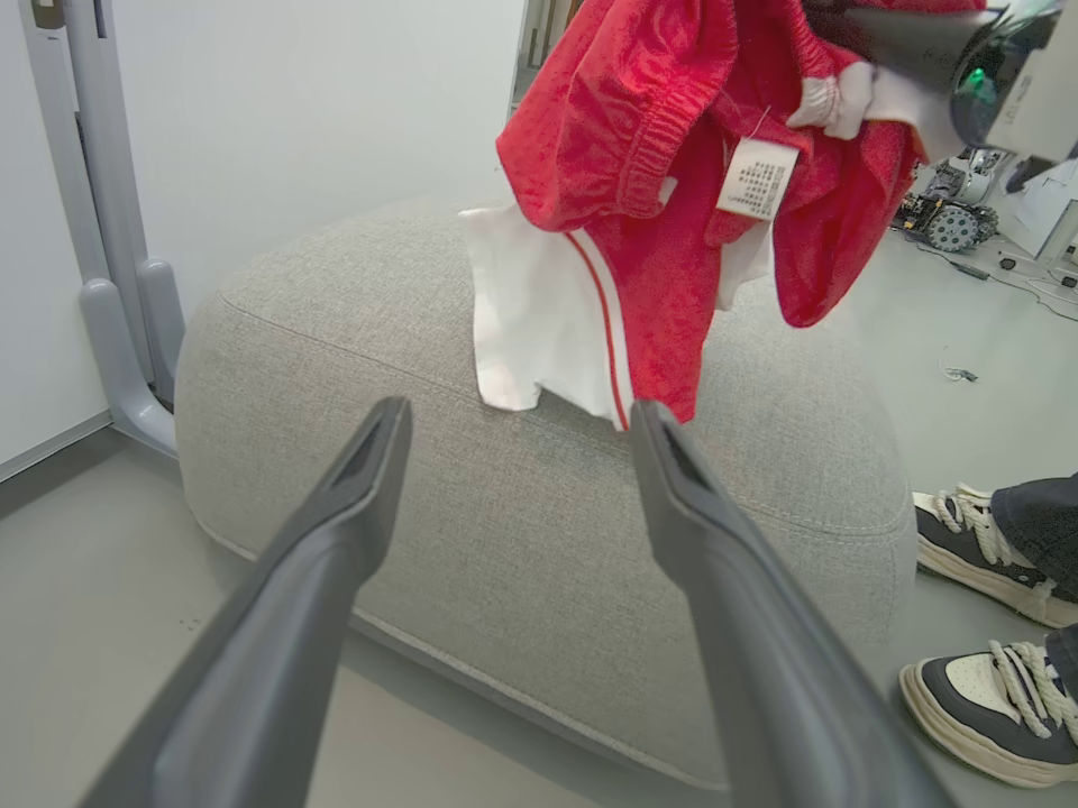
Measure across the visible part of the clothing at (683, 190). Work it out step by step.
Real size ≈ 17.5 cm
Endpoints: (529, 90), (843, 293)
Size in the image = √((843 − 529)² + (293 − 90)²) = 374 px
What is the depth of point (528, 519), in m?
0.332
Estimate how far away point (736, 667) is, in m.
0.066
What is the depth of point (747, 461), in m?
0.320
